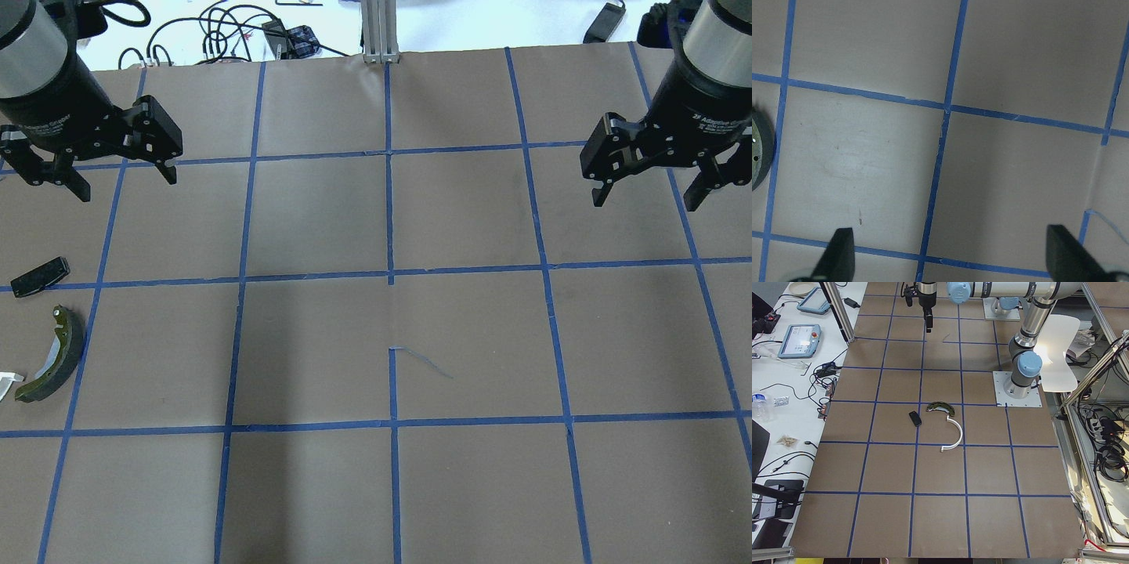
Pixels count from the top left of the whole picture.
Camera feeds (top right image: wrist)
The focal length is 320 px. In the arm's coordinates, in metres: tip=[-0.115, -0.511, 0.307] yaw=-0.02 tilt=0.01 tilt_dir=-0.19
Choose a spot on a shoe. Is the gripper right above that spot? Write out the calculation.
Shoe: pixel (764, 148)
Going straight down, the gripper lands at: (929, 136)
Gap right in the picture ≈ -0.234 m
Gap up in the picture ≈ -0.013 m
Picture right, in the arm's axes = (cos(yaw), sin(yaw)) = (cos(-0.02), sin(-0.02)) = (1.000, -0.020)
Picture up, in the arm's axes = (-sin(yaw), cos(yaw)) = (0.020, 1.000)
Move = gap right * picture right + gap up * picture up = -0.234 * (1.000, -0.020) + (-0.013) * (0.020, 1.000) = (-0.234, -0.008) m
Target = tip + move = (-0.115, -0.511) + (-0.234, -0.008) = (-0.349, -0.519) m
Distance to move = sqrt((-0.234)^2 + (-0.008)^2) = 0.234 m
Lined up (within 0.02 m)? 0.234 >= 0.02, so no
